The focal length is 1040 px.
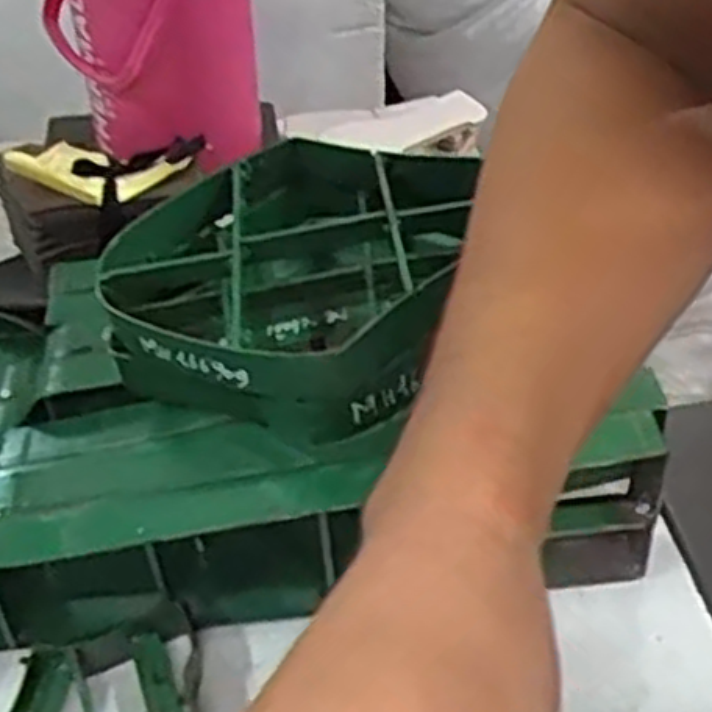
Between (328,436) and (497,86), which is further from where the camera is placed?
(497,86)

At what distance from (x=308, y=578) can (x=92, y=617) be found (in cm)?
13.2

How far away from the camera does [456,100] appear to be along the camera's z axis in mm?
898

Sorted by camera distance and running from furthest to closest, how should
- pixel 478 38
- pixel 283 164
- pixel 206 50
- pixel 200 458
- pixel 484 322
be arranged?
1. pixel 478 38
2. pixel 206 50
3. pixel 283 164
4. pixel 200 458
5. pixel 484 322

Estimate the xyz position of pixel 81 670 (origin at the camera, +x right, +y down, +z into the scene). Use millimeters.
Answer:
(-144, 166, 553)

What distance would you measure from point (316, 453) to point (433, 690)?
34.3 cm

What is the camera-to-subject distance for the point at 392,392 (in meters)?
0.55

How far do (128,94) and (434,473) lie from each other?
0.57 m

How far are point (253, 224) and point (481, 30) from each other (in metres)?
0.82

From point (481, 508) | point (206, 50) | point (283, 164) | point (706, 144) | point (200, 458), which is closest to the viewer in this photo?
point (481, 508)

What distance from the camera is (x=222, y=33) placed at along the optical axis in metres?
0.78

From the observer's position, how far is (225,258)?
593 millimetres

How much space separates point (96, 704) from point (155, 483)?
0.391 feet

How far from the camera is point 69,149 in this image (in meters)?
0.78

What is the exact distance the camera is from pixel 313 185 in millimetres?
709

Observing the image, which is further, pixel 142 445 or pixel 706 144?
pixel 142 445

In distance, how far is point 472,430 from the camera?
0.917 ft

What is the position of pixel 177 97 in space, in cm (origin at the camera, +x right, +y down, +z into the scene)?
(-13.2, -19.2, 77.9)

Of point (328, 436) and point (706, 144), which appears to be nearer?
point (706, 144)

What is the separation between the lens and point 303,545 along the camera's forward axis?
57.6 centimetres

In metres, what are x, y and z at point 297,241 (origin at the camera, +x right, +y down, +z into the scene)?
(-0.034, -0.066, 0.603)

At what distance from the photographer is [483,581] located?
0.813ft
